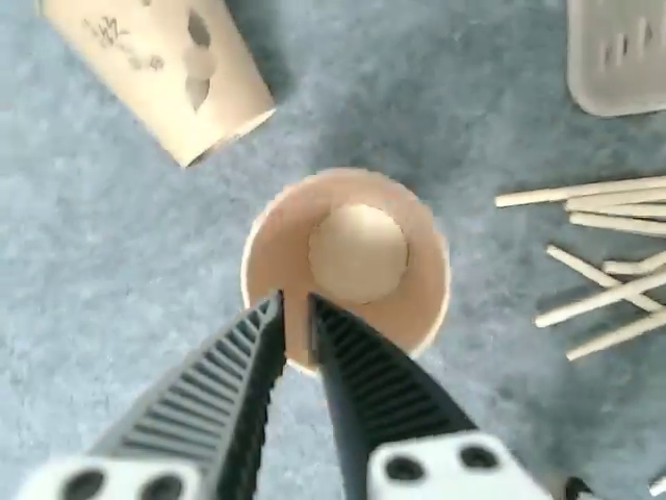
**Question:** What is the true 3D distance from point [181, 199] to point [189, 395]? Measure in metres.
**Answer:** 0.170m.

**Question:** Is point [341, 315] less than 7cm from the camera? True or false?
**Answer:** False.

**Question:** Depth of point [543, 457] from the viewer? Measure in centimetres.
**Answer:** 26.6cm.

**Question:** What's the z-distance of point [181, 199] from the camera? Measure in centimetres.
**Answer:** 24.7cm.

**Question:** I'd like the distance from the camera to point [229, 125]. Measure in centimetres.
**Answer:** 20.3cm.

